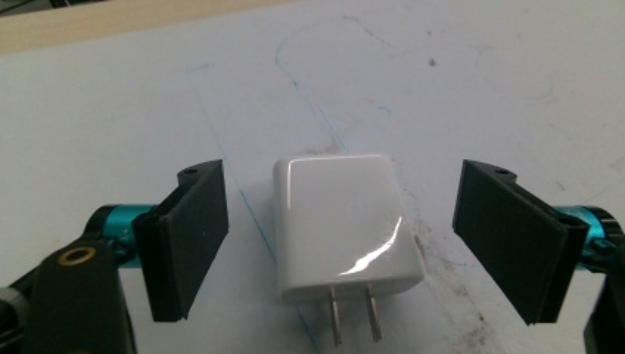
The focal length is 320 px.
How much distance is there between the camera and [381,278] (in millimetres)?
102

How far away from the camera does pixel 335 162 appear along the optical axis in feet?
0.410

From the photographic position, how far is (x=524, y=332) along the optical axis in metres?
0.121

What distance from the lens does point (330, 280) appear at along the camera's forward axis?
0.100 m

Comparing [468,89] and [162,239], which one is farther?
[468,89]

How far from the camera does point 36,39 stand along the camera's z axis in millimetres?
191

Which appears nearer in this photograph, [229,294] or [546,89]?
[229,294]

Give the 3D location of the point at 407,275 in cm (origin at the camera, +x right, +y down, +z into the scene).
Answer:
(3.1, 3.2, 10.4)

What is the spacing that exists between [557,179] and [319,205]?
0.437 ft

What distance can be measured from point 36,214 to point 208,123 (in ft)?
0.262

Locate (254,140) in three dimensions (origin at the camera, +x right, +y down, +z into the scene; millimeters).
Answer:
(-29, -18, 158)

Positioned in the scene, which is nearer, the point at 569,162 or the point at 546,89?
the point at 569,162

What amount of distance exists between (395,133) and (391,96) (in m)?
0.028

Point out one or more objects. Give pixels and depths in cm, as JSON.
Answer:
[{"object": "white charger block", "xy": [347, 224], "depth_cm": 11.1}]

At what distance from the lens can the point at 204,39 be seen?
0.648 feet

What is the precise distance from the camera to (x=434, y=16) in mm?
236

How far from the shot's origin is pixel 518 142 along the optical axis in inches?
6.87
